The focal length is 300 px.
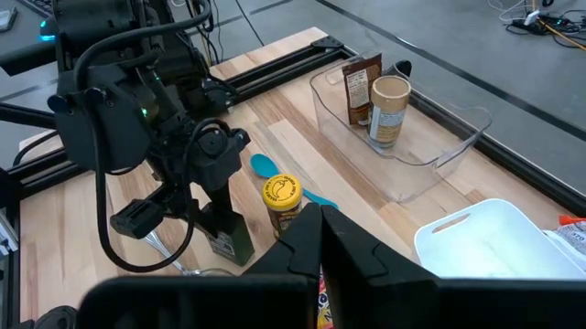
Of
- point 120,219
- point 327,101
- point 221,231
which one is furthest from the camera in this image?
point 327,101

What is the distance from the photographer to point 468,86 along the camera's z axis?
6.789 feet

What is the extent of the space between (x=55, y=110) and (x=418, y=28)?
2995 millimetres

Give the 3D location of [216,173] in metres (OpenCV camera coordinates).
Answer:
(-0.075, 0.007, 0.290)

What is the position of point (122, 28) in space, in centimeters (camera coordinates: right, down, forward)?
(-14.0, -11.2, 24.1)

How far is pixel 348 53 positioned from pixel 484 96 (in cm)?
172.2

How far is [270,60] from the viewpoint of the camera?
2.364 feet

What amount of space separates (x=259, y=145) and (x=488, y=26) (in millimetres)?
2916

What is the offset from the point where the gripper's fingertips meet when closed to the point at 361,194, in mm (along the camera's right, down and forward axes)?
(98, 27, 370)

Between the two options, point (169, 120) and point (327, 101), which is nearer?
point (169, 120)

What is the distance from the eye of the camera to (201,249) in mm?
441

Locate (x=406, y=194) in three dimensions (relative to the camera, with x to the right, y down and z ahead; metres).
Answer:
(0.180, 0.044, 0.472)

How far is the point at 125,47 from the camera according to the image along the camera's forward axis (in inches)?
9.42

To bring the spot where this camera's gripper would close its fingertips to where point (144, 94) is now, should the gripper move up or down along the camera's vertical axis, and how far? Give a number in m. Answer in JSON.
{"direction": "up", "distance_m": 0.077}

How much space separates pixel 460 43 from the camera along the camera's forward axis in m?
2.431

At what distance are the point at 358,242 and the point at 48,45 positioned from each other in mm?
1049

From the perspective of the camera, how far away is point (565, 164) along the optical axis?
157.4 cm

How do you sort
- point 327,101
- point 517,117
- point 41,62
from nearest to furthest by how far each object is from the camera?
point 327,101
point 41,62
point 517,117

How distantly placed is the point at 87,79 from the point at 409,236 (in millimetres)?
415

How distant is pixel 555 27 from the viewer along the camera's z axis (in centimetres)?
230.0

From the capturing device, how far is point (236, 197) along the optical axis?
496mm

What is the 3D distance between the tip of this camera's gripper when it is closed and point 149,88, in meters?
0.219

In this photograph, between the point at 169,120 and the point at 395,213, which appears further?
the point at 395,213

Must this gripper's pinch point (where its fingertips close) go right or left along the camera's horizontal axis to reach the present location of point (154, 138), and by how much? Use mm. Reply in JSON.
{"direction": "left", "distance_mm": 120}

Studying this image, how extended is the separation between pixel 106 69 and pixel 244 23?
3.063 m

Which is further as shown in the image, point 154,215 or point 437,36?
point 437,36

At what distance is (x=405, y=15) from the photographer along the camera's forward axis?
2.804 meters
